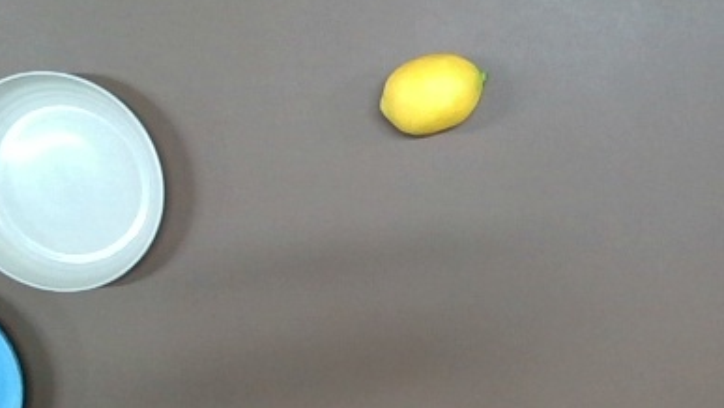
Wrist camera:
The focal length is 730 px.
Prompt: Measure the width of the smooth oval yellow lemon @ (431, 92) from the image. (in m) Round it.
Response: Close to 0.08 meters.

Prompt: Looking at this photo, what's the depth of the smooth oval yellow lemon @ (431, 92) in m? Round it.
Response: Around 0.59 meters.

